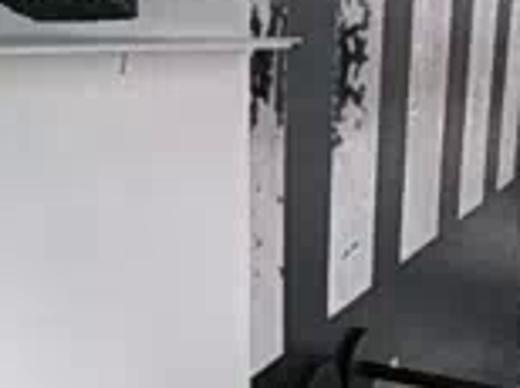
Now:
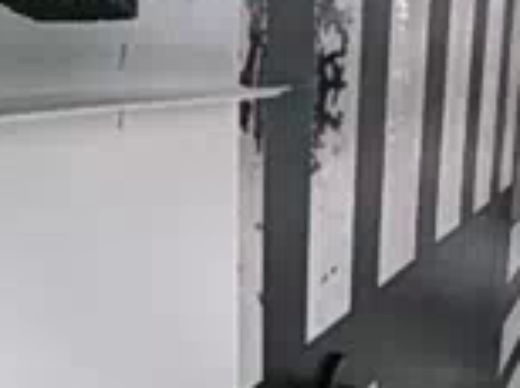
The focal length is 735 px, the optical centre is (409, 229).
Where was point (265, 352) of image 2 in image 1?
[285, 325]
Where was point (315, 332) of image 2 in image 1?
[337, 306]
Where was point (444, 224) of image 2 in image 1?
[467, 201]
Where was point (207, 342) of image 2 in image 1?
[219, 299]
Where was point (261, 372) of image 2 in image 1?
[282, 346]
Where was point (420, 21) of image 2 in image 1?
out of view
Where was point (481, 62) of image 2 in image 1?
[506, 38]
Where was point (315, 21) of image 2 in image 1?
out of view
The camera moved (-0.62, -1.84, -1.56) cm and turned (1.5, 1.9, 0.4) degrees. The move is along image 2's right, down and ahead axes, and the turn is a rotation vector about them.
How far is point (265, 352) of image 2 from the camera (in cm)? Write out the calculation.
Same point in image 1: (285, 325)
Lens distortion: small
Corrected for the turn = (285, 325) rotated by (-1.5, -1.9, -0.4) degrees = (260, 346)
Disparity in y = 346 - 352 = -6 px, too small to triangulate
Depth by eye: about 234.7 cm
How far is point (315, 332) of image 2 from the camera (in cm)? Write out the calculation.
Same point in image 1: (337, 306)
Lens distortion: small
Corrected for the turn = (337, 306) rotated by (-1.5, -1.9, -0.4) degrees = (313, 326)
Disparity in y = 326 - 332 = -6 px, too small to triangulate
Depth by eye: about 270.6 cm
